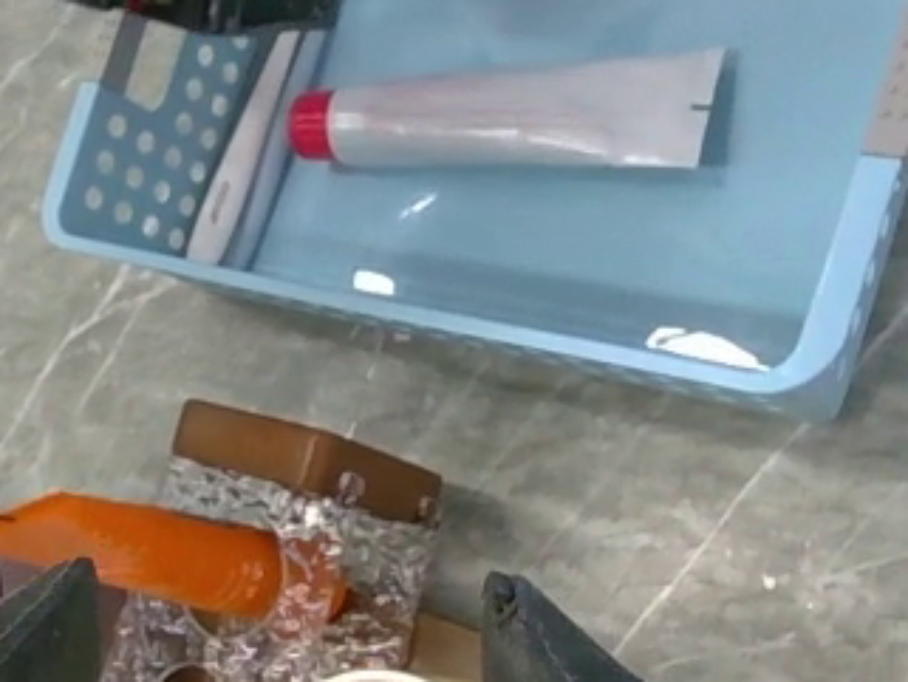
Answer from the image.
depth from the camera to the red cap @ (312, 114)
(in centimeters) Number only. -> 47.0
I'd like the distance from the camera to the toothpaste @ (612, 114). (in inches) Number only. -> 16.6
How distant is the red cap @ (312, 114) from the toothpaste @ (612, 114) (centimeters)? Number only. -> 11.5
